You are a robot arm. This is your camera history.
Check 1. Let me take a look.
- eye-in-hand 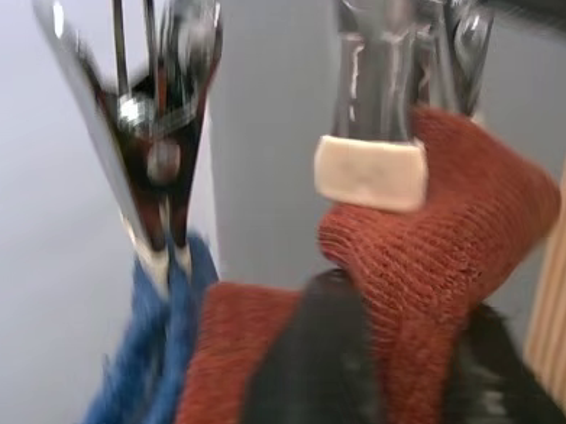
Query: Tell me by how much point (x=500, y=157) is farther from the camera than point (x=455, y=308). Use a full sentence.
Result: Measured from the camera, point (x=500, y=157) sits behind point (x=455, y=308) by 2.5 cm.
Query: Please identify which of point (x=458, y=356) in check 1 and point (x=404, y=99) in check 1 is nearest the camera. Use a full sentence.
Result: Of point (x=458, y=356) in check 1 and point (x=404, y=99) in check 1, nearest the camera position is point (x=458, y=356) in check 1.
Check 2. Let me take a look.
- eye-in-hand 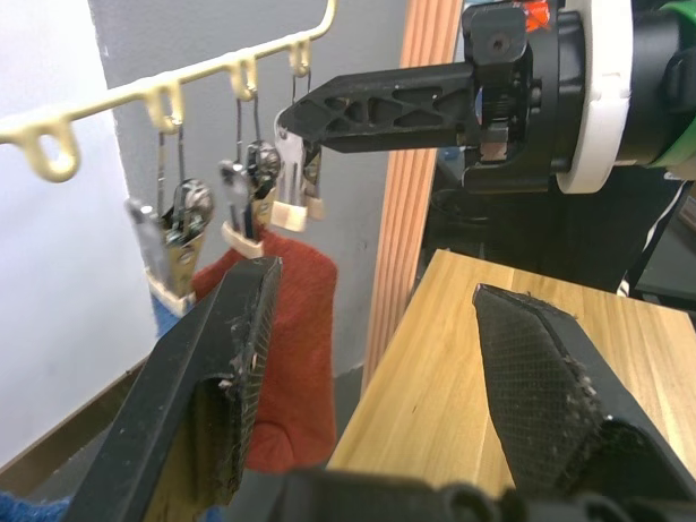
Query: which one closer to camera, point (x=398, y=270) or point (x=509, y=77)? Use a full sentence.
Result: Of point (x=398, y=270) and point (x=509, y=77), the shallower in depth is point (x=509, y=77).
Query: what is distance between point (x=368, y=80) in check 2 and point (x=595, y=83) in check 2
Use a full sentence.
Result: The actual distance between point (x=368, y=80) in check 2 and point (x=595, y=83) in check 2 is close to 6.9 cm.
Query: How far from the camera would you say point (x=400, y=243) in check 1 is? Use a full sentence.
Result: From the lens, point (x=400, y=243) in check 1 is about 7.7 cm away.
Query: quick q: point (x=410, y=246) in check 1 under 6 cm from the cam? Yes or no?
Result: No.
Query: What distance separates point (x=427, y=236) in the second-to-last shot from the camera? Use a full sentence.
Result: The depth of point (x=427, y=236) in the second-to-last shot is 7.8 cm.
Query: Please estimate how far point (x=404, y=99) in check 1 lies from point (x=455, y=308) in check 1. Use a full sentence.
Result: The distance from point (x=404, y=99) in check 1 to point (x=455, y=308) in check 1 is 3.8 cm.
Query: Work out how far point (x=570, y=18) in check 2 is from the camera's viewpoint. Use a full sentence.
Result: Relative to the camera, point (x=570, y=18) in check 2 sits at a depth of 13.0 cm.
